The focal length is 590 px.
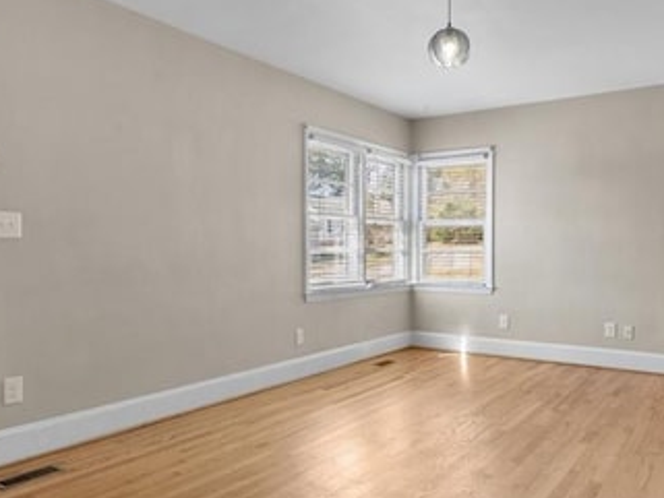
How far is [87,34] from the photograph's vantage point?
3.43 m

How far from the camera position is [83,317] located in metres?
3.41

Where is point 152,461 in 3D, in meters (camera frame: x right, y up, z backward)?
(-0.90, -1.08, -3.06)

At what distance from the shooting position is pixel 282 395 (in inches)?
171

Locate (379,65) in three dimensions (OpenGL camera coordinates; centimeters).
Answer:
(38, 141, -456)

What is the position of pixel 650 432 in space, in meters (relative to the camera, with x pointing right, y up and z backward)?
(1.87, -1.08, -3.34)

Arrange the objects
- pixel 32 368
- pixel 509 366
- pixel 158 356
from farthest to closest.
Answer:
pixel 509 366, pixel 158 356, pixel 32 368

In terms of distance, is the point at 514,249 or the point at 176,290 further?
the point at 514,249

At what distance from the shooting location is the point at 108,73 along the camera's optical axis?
354 centimetres

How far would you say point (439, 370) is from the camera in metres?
5.13

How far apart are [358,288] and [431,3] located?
2870 mm

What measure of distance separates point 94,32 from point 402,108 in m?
3.27

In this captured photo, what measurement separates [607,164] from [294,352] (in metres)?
3.22

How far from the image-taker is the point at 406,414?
3831 millimetres

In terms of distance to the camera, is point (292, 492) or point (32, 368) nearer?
point (292, 492)

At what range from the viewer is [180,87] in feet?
13.0

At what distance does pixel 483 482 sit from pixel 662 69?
3.58 meters

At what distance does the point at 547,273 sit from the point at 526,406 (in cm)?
194

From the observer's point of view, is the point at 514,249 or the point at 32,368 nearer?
the point at 32,368

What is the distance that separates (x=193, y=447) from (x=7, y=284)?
49.8 inches

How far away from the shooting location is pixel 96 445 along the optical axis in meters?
3.33

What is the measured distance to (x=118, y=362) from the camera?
3578mm

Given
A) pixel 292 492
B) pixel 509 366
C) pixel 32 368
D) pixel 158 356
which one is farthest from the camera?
pixel 509 366
